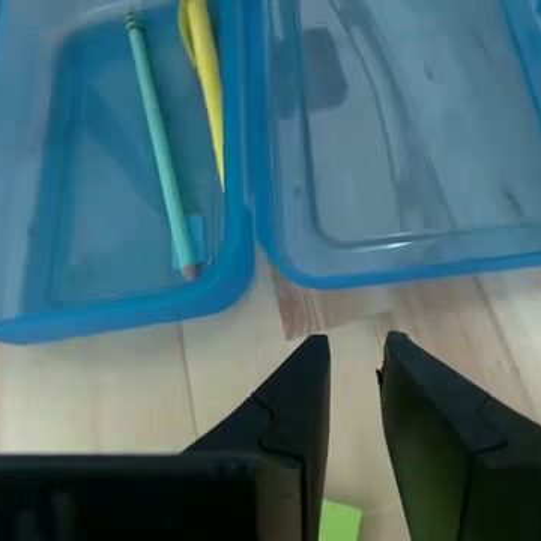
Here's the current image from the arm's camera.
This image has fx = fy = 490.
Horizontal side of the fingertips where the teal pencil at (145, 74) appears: left
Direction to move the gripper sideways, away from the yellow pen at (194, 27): right.
